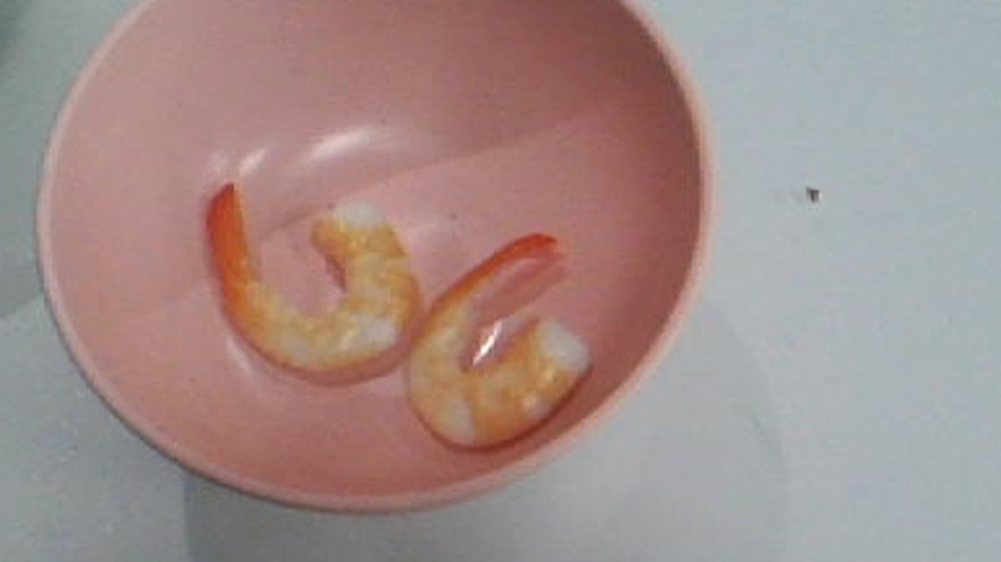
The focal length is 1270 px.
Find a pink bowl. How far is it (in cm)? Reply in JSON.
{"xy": [422, 63], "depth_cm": 30.7}
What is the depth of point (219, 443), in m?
0.27
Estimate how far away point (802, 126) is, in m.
0.32
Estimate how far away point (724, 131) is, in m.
0.32
